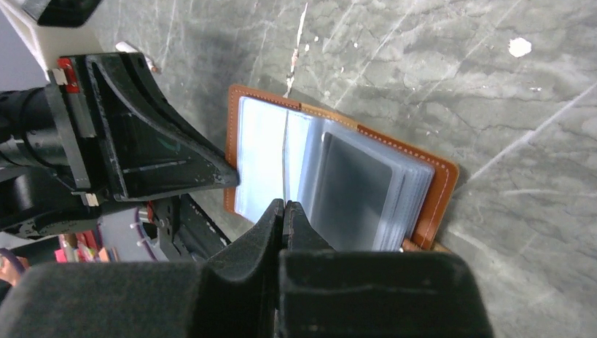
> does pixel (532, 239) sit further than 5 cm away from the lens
yes
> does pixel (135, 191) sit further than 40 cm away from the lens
no
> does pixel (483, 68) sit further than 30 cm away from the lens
no
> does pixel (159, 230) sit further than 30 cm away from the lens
yes
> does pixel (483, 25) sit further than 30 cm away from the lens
no
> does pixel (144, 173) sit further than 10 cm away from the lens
yes
